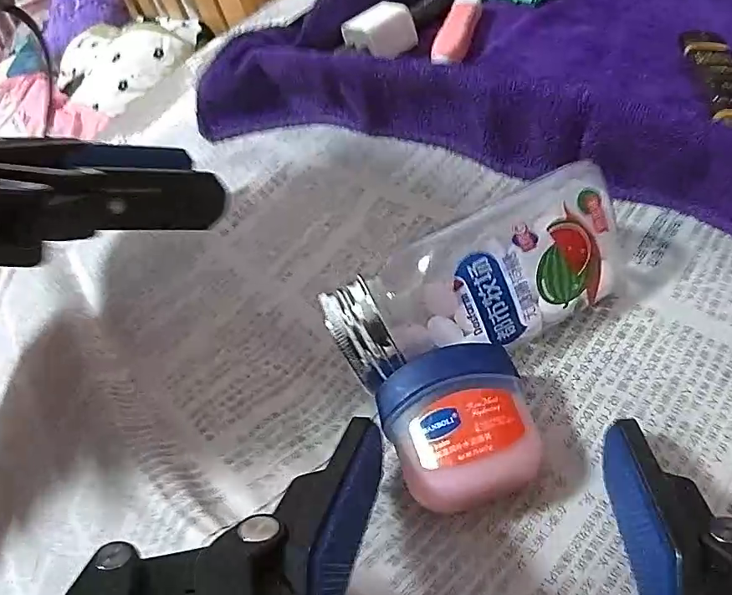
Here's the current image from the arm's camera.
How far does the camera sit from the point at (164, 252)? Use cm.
Approx. 22.2 cm.
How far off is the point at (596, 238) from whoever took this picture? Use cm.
Approx. 12.2 cm.
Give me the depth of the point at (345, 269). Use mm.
Approx. 180 mm.
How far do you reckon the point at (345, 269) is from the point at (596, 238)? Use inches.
Approx. 3.5 in.
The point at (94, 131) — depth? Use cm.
Approx. 91.8 cm.
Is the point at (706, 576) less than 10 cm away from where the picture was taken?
Yes.
